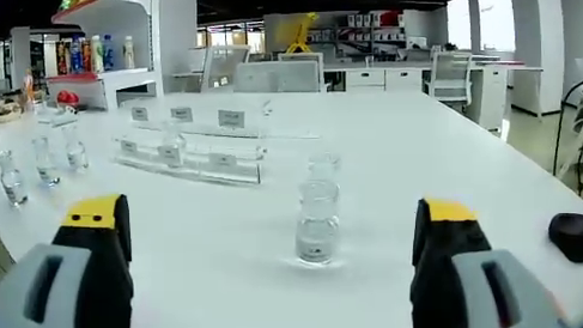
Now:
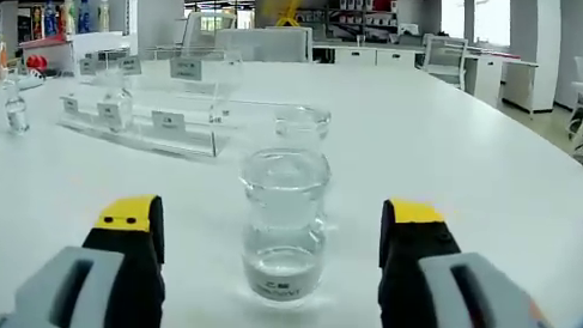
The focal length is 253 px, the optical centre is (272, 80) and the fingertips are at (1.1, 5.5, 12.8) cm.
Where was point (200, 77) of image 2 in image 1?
[243, 125]
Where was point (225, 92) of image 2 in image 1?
[264, 134]
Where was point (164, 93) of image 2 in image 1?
[213, 137]
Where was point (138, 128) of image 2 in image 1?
[195, 165]
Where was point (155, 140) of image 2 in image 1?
[210, 174]
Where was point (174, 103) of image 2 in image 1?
[223, 144]
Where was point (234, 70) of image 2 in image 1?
[270, 118]
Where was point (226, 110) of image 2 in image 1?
[265, 148]
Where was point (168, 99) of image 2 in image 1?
[217, 141]
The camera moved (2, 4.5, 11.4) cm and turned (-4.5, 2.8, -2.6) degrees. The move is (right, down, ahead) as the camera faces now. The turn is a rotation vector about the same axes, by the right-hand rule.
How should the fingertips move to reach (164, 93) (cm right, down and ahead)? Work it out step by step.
Same point in image 1: (213, 137)
Lens distortion: too large to triangulate
Estimated depth ≈ 32.4 cm
Right of the camera ≈ -14.7 cm
Down from the camera ≈ 1.9 cm
Offset = (right, down, depth) - fingertips = (-14.7, 1.9, 32.4) - (1.1, 5.5, 12.8) = (-15.8, -3.6, 19.6) cm
Between the fingers? no
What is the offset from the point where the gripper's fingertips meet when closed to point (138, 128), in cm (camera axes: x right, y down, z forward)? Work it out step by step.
Same point in image 1: (195, 165)
Lens distortion: too large to triangulate
Estimated depth ≈ 30.1 cm
Right of the camera ≈ -17.9 cm
Down from the camera ≈ 6.5 cm
Offset = (right, down, depth) - fingertips = (-17.9, 6.5, 30.1) - (1.1, 5.5, 12.8) = (-19.0, 1.0, 17.3) cm
Between the fingers? no
